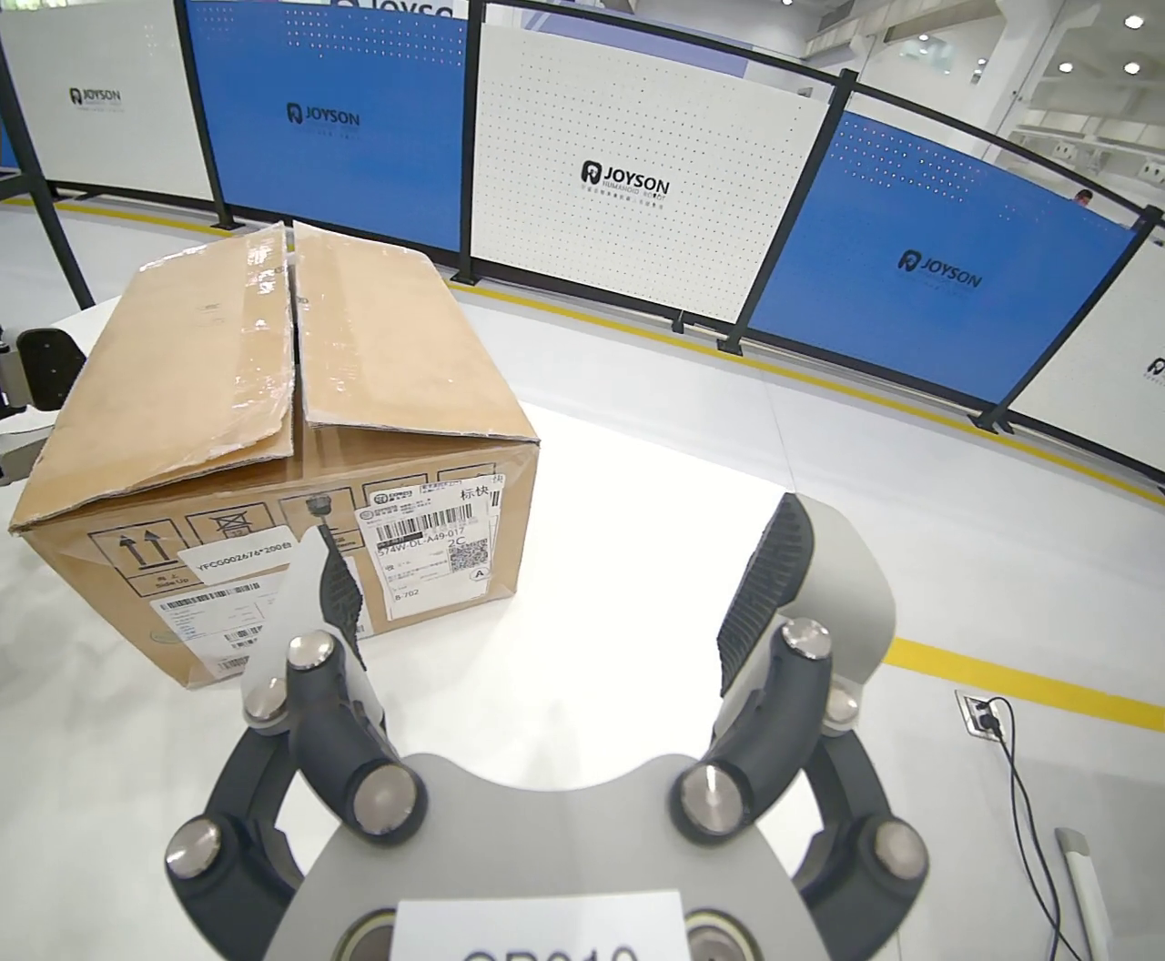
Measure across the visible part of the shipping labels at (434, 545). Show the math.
Real size: about 7.7 cm
Endpoints: (370, 558), (496, 534)
Apparent size = sqrt((496 - 370)^2 + (558 - 534)^2) = 128 px
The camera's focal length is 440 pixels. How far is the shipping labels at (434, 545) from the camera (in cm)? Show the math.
Depth = focal length * real size / apparent size = 440 * 7.7 / 128 = 26.5 cm
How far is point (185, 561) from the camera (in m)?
0.22
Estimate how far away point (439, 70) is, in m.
1.74
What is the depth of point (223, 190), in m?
2.26
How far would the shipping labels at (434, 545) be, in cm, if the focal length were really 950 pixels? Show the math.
Depth = focal length * real size / apparent size = 950 * 7.7 / 128 = 57.1 cm
